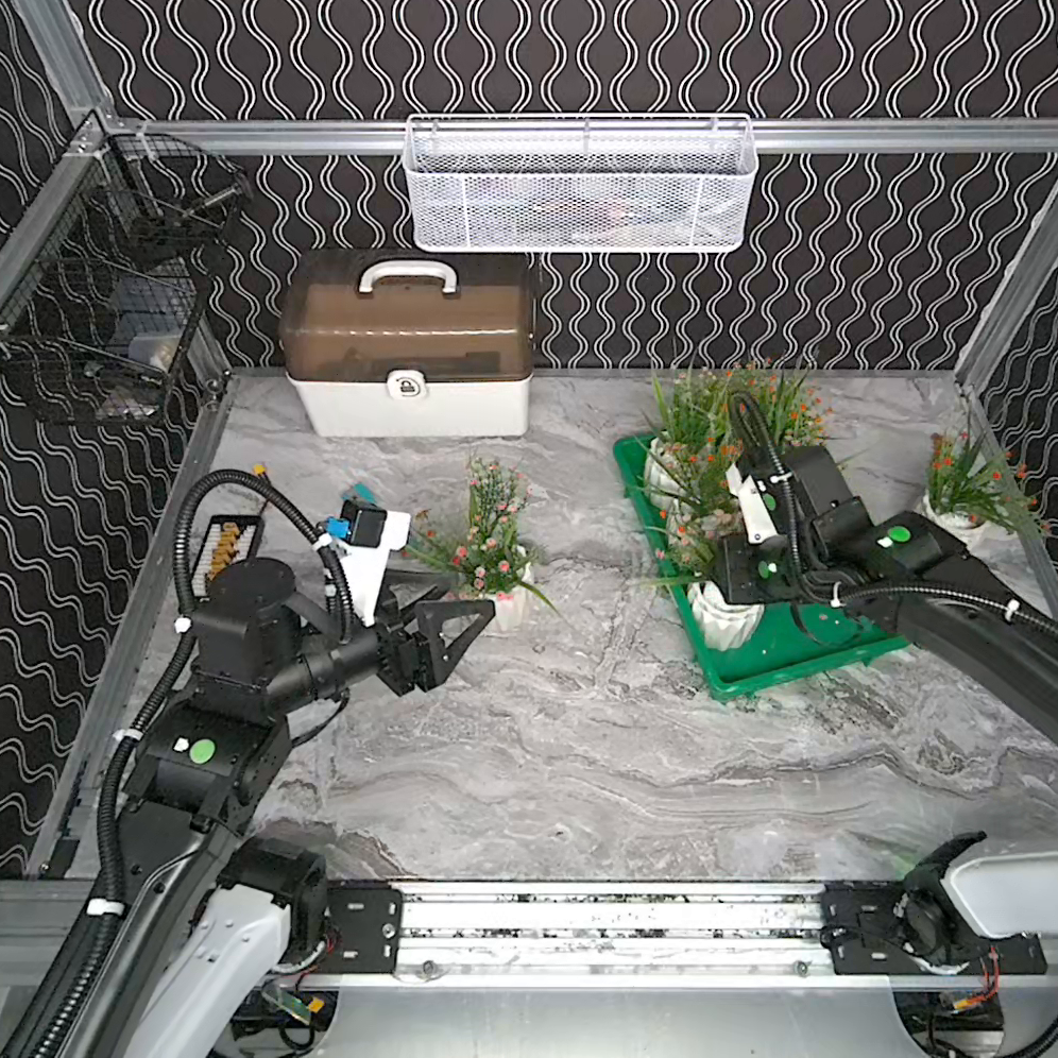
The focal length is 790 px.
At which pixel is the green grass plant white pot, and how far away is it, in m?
(695, 424), 1.012 m
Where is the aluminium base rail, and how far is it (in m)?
(575, 921), 0.771 m
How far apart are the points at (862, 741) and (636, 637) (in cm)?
27.1
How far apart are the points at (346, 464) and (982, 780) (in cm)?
86.5
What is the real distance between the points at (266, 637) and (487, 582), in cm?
34.1
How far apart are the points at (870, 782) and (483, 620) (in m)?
0.489
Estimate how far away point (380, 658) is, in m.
0.621
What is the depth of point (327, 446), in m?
1.139
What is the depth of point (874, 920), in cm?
75.3
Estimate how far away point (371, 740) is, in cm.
87.6
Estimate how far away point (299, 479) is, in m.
1.101
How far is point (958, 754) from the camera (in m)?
0.866
